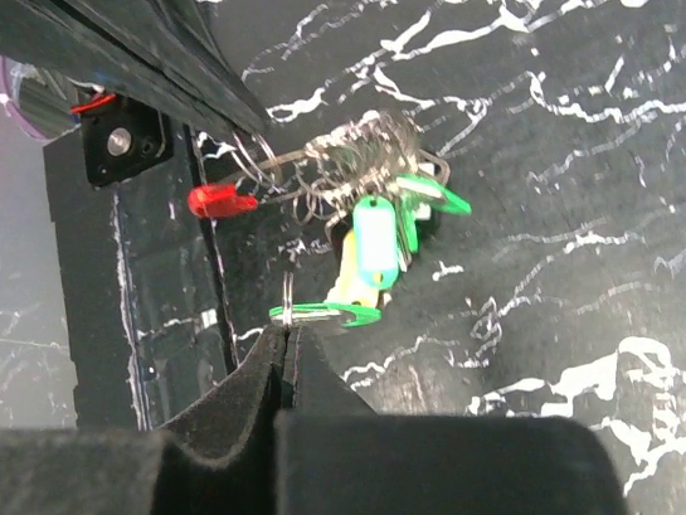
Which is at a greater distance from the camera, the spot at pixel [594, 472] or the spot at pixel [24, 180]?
the spot at pixel [24, 180]
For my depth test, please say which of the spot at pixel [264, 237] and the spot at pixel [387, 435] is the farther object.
the spot at pixel [264, 237]
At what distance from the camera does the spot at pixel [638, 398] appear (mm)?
247mm
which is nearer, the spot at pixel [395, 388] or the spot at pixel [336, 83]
the spot at pixel [395, 388]
